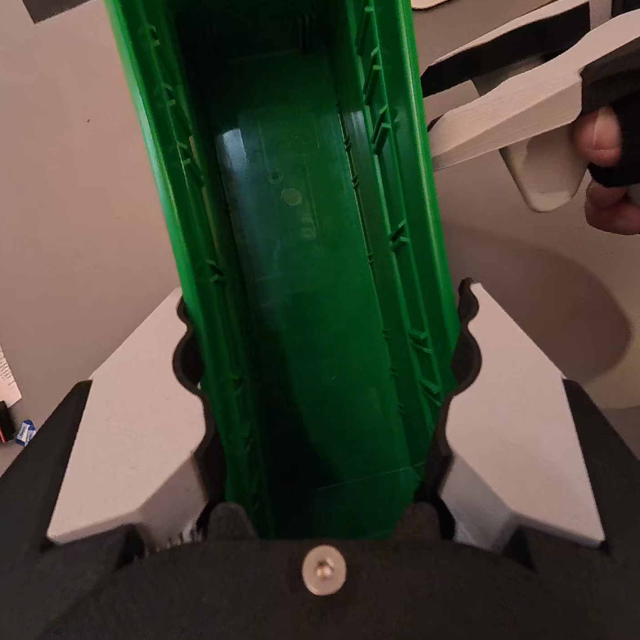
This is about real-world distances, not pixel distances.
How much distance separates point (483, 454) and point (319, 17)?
224mm

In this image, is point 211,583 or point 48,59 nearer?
point 211,583

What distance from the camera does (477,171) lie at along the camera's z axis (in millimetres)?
326

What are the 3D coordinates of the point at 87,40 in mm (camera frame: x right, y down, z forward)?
(-209, -252, 329)

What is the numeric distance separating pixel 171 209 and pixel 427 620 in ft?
0.41

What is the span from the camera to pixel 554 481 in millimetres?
63

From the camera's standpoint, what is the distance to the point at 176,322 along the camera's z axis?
4.17 inches

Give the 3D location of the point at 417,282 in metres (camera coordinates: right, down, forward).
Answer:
(0.041, -0.016, 0.152)

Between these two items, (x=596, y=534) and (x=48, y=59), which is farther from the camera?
(x=48, y=59)

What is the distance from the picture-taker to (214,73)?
205mm

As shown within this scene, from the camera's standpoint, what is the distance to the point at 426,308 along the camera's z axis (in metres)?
0.15

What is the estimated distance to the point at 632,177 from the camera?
138 millimetres

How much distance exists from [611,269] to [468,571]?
1.243 feet

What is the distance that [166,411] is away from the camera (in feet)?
0.26

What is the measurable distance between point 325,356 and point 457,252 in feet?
0.62

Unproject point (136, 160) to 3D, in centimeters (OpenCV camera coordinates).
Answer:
(-16.6, -14.5, 33.1)

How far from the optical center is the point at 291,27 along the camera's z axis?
195 millimetres

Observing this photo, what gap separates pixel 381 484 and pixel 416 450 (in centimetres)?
3.0

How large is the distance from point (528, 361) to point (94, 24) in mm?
445

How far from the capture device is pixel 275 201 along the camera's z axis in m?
0.21
